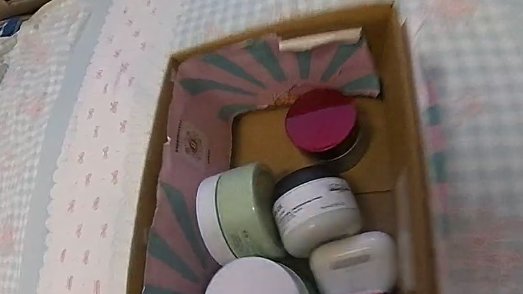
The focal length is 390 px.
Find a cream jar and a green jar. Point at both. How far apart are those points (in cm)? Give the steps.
Cream jar: pixel (315, 214), depth ≈ 23.8 cm
Green jar: pixel (238, 211), depth ≈ 24.1 cm
Offset across the image ≈ 4.8 cm
Depth offset = 24.1 − 23.8 = 0.3 cm
Straight-line distance = √(offset across the image² + depth offset²) = √(4.8² + 0.3²) = 4.8 cm
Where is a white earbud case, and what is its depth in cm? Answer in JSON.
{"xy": [357, 262], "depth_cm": 24.3}
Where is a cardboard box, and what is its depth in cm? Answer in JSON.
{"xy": [418, 243], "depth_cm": 17.3}
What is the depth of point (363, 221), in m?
0.274
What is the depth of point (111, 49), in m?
0.462
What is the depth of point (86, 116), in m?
0.432
